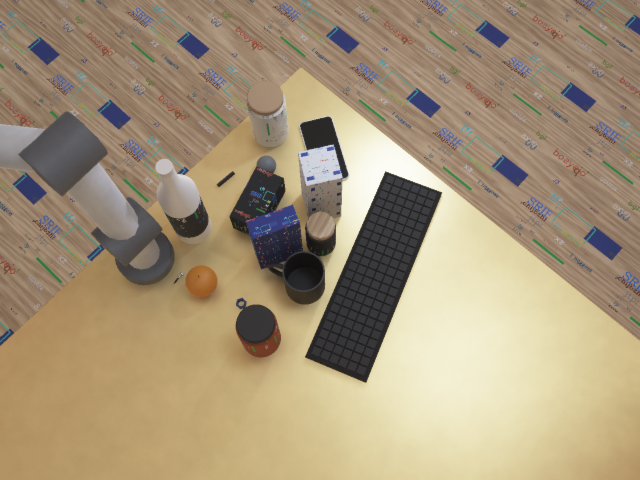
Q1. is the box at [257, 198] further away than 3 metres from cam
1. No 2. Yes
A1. 1

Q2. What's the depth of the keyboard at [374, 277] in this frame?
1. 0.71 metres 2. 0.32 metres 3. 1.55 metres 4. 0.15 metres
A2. 3

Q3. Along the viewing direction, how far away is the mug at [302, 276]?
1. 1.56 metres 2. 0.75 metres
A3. 1

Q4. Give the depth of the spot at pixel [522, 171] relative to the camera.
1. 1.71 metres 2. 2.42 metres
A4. 2

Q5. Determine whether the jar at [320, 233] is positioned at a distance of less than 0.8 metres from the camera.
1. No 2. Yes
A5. 1

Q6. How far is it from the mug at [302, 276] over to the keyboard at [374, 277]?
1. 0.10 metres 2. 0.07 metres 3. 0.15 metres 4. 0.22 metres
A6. 3

